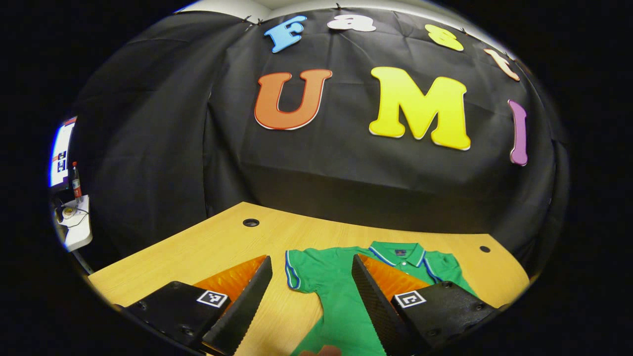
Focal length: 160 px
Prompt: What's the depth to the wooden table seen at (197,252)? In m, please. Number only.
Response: 0.257

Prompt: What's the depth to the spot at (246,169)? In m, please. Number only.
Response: 0.525

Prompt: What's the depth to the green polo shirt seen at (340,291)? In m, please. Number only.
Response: 0.226

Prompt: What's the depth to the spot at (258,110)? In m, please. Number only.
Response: 0.475

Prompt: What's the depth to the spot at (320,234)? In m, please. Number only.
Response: 0.428

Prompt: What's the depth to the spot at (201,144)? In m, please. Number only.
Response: 0.513

